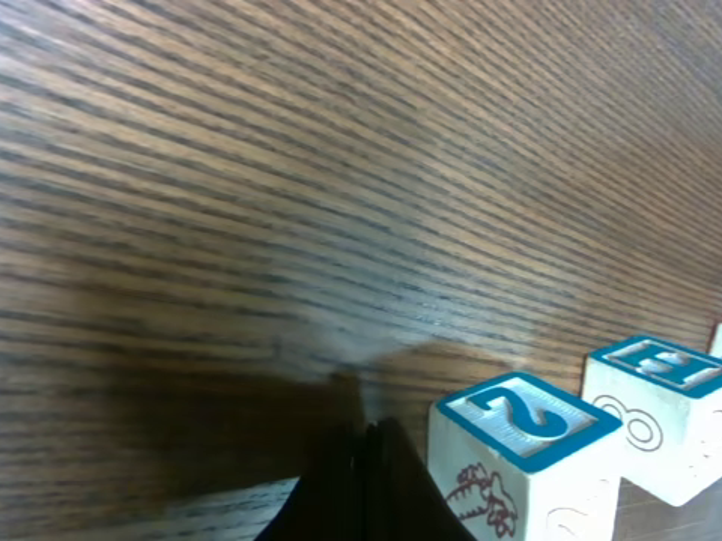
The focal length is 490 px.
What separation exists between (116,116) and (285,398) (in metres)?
0.05

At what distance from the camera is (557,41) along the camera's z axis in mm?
105

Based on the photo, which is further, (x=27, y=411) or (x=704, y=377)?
(x=704, y=377)

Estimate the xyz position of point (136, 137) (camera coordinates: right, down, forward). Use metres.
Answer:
(-0.031, -0.019, 0.069)

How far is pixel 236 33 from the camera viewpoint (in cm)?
7.2

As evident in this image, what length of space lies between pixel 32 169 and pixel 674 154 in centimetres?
15.2

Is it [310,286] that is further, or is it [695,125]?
[695,125]

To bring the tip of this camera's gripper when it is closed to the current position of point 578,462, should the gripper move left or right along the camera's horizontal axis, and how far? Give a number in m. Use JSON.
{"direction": "right", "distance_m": 0.040}

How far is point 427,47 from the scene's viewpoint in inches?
3.49

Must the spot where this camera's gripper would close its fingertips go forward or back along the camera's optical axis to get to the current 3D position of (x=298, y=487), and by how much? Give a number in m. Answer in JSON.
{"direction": "back", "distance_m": 0.029}

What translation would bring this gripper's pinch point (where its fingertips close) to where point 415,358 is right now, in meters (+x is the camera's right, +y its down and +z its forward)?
(0.011, -0.015, 0.009)

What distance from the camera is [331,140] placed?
83 millimetres

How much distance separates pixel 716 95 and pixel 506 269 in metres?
0.09

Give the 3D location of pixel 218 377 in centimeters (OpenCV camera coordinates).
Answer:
(-2.4, 1.8, 8.3)

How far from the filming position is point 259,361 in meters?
0.09

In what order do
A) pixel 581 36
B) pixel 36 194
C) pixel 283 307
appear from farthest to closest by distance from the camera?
pixel 581 36 → pixel 283 307 → pixel 36 194

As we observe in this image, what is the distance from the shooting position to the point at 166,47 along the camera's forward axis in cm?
6.8

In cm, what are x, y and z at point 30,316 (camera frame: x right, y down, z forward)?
(-4.5, 0.6, 6.7)

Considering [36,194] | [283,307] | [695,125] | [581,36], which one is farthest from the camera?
[695,125]

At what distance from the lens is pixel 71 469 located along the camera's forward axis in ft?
0.24

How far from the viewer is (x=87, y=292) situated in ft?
0.23

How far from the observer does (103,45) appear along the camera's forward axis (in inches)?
2.53

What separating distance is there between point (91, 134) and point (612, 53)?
0.371ft

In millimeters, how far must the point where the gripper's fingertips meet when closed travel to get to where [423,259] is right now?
38

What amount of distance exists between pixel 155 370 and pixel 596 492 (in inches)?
3.40

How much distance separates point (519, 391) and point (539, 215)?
4.1cm

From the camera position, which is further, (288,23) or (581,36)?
(581,36)
